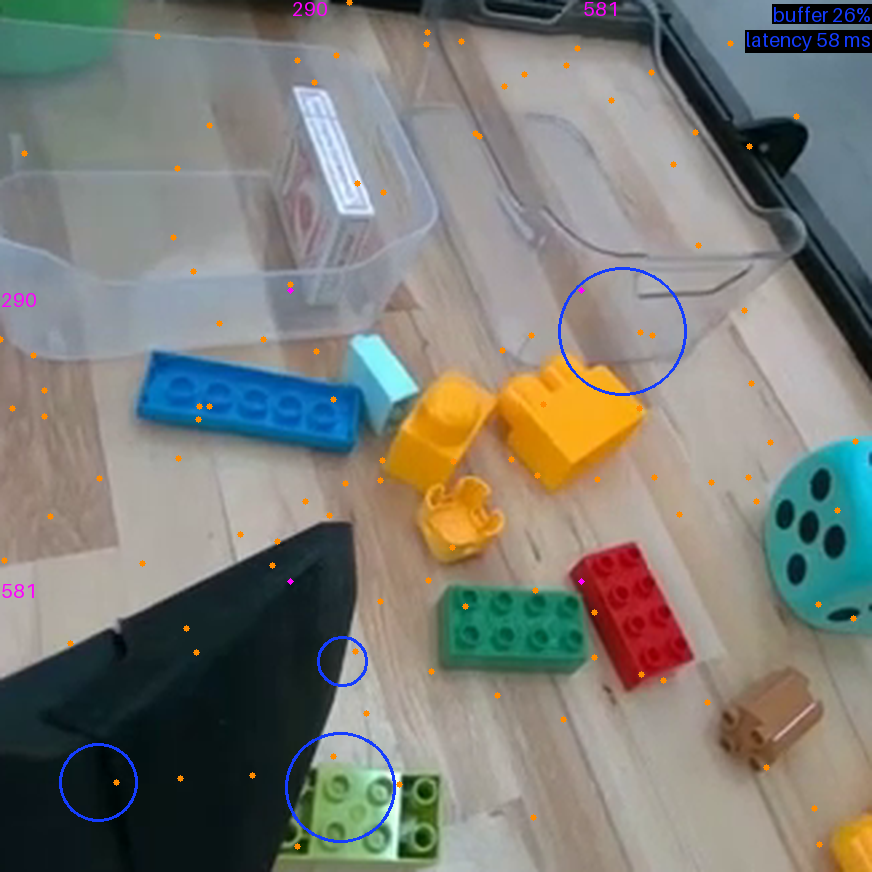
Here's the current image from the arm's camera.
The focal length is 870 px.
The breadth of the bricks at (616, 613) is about 3.6 centimeters.
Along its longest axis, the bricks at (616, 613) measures 6.5 centimeters.
